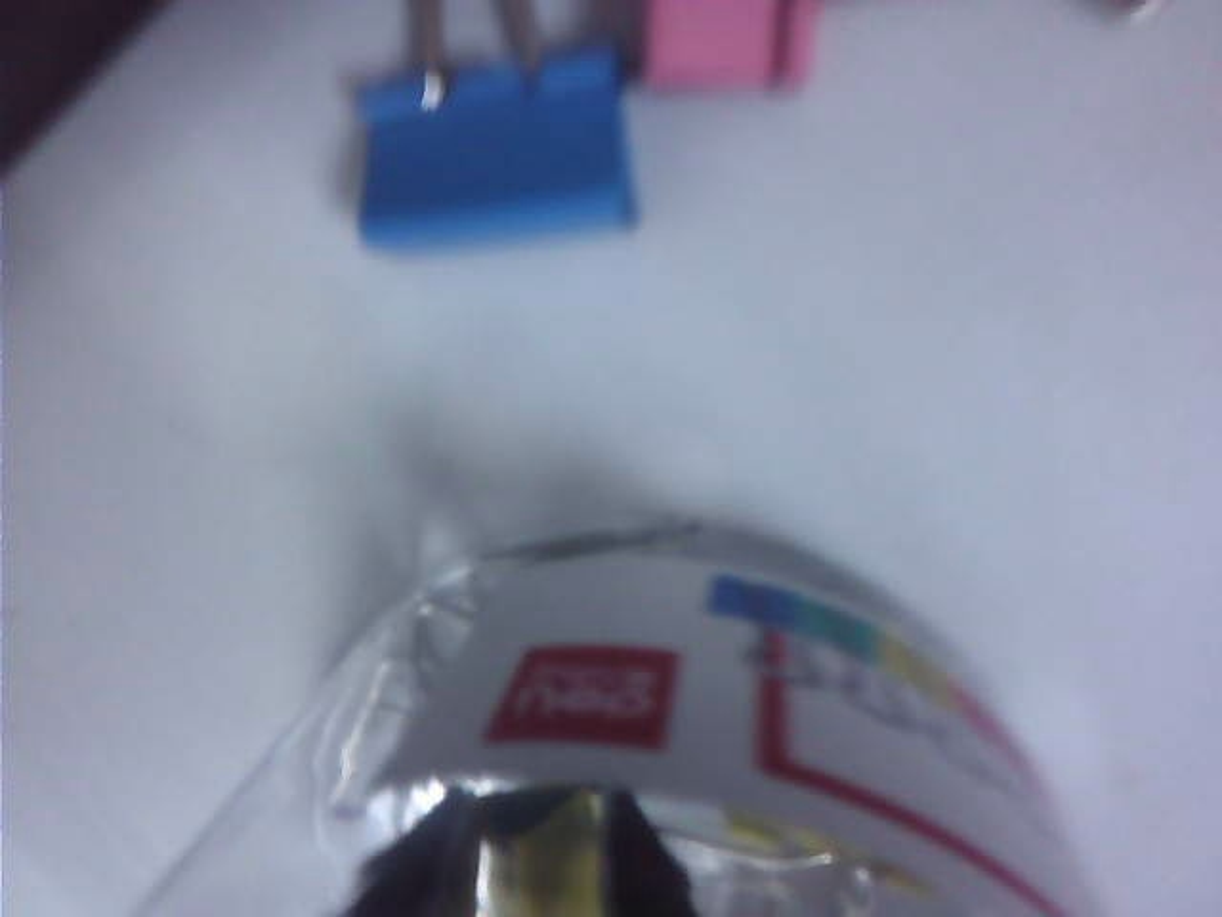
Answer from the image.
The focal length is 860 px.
- If the blue clip @ <489, 151> were shoved straight toward the pink clip @ <701, 42>, which way would it slide in the camera's view, right or left? Format: JSON
- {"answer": "right"}
- In the camera image, which one lacks the other on its left side: the blue clip @ <489, 151> or the pink clip @ <701, 42>? Format: JSON
- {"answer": "the blue clip"}
